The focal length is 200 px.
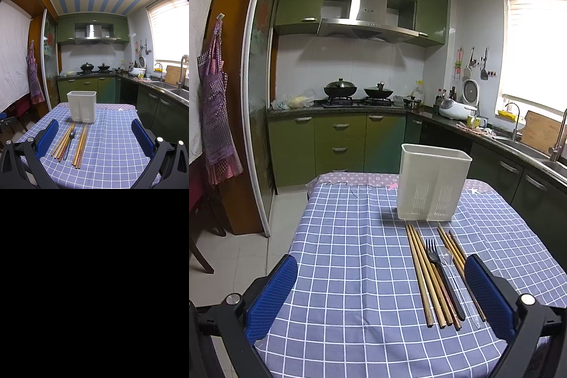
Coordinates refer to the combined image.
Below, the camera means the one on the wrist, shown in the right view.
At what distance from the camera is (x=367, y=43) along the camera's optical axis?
1.873 m

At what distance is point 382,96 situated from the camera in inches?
75.42

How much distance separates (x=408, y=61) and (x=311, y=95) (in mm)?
1254

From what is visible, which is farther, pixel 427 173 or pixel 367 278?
pixel 427 173

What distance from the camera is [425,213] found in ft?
1.470

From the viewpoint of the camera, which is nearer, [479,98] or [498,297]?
[498,297]

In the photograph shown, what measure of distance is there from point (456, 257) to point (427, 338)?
17.8 cm

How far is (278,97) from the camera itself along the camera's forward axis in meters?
1.649

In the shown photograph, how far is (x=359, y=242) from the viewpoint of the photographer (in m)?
0.384

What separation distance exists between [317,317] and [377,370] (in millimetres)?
113

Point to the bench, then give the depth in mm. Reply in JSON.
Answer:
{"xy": [350, 248], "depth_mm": 365}

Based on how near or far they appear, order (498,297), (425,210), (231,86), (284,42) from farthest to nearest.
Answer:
(284,42) → (231,86) → (425,210) → (498,297)

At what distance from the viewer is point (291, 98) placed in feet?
5.509

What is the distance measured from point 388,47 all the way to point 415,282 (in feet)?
8.142

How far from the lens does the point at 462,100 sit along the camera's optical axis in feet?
5.801

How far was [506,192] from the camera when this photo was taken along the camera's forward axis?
943 millimetres

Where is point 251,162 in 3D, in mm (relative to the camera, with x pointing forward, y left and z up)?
(1054, 769, 174)

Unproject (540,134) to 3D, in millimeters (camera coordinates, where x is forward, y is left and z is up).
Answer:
(1085, -1179, 423)
